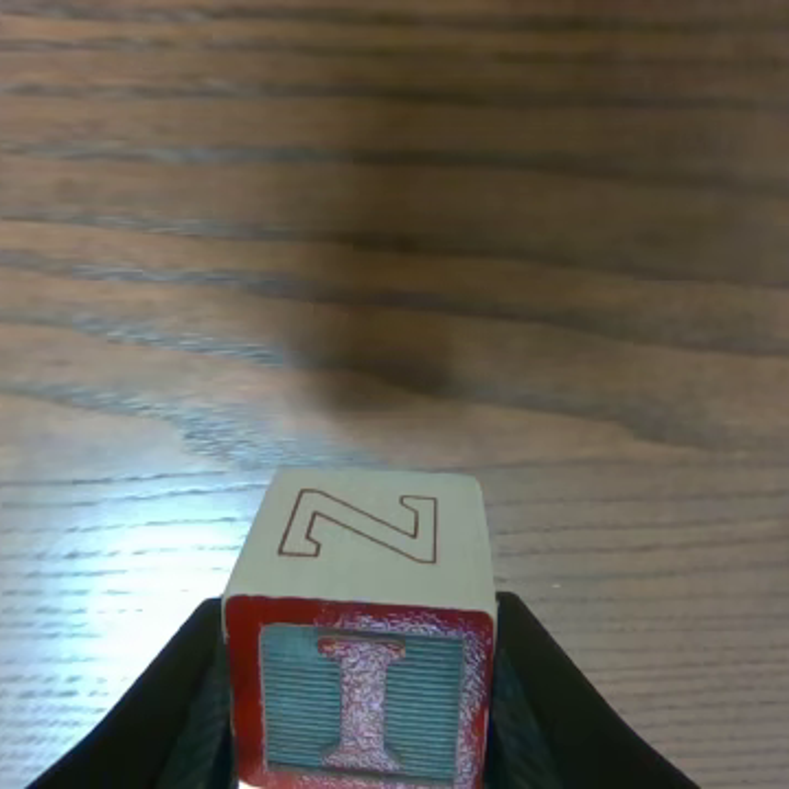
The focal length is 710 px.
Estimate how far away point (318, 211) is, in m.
0.14
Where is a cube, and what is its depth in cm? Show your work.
Pixel: (360, 610)
Edges: (224, 630), (494, 630)
Span in the image = 494 - 224 = 270 px
Physical span ≈ 2.9 cm
Distance from the camera = focal length × physical span / span in the image = 710 × 2.9 / 270 = 7.6 cm
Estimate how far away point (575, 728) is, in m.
0.06
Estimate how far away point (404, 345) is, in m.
0.14
